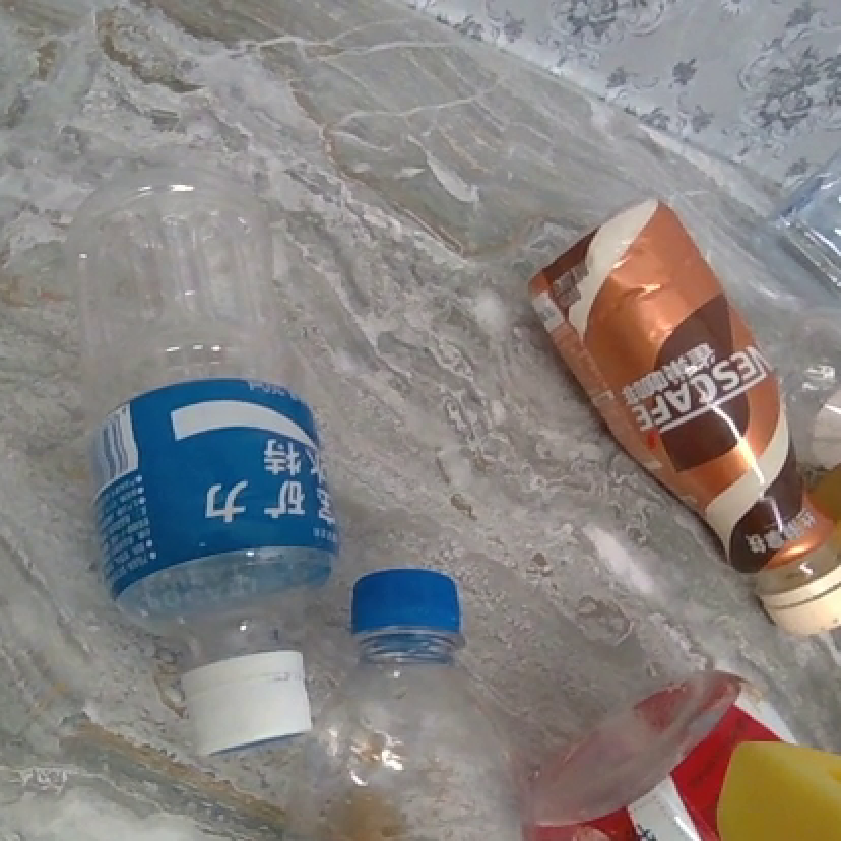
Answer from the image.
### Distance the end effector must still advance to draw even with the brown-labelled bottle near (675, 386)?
0.193 m

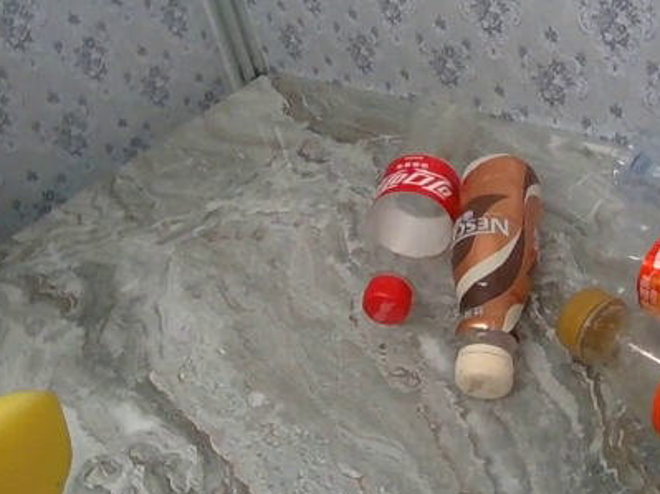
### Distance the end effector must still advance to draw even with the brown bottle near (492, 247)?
0.270 m

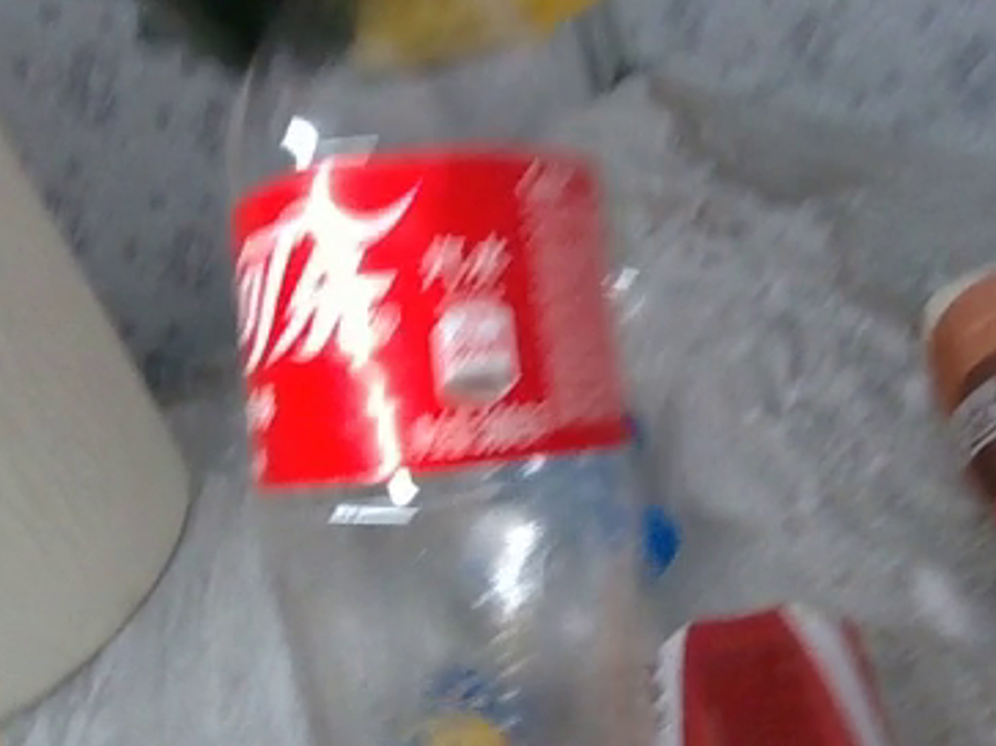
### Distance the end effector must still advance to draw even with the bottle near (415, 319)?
0.071 m

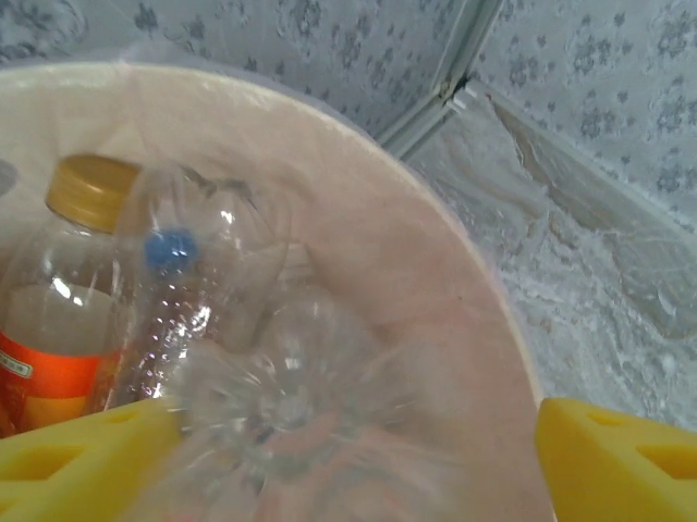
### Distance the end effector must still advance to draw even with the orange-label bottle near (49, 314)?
0.083 m

